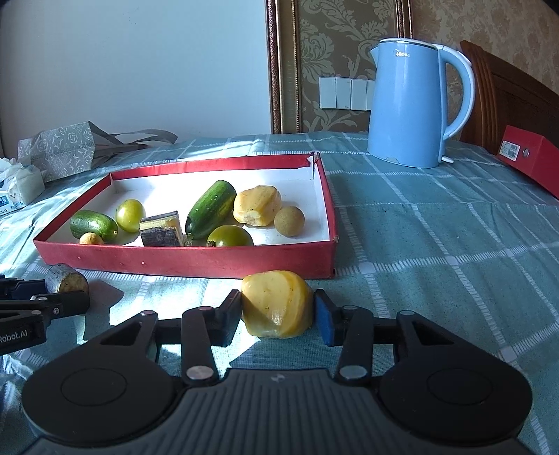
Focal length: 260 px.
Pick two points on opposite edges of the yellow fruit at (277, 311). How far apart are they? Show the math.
True size ≈ 3.5 cm
Opposite edges: (277, 270), (277, 338)
Size in the image = 338 − 270 = 68 px
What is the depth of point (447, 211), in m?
0.273
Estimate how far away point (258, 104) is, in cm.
67.2
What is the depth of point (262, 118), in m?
0.694
